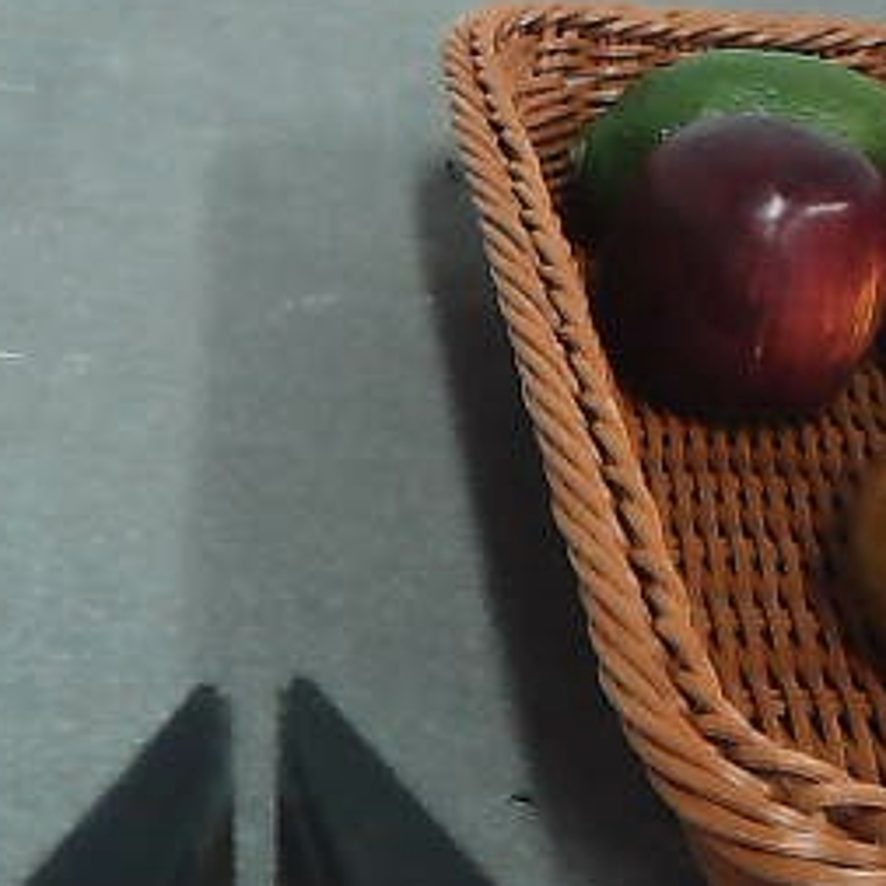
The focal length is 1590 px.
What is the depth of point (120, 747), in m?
0.275
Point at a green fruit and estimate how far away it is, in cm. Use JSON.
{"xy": [817, 92], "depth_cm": 38.9}
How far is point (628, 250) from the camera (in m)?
0.361
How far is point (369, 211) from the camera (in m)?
0.455
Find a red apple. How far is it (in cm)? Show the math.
Position in the image: (747, 239)
Opposite edges: (747, 117), (747, 414)
Span in pixels = 414 − 117 = 297 px
True span ≈ 6.6 cm
Depth = focal length × true span ÷ span in pixels = 1590 × 6.6 ÷ 297 = 35.3 cm
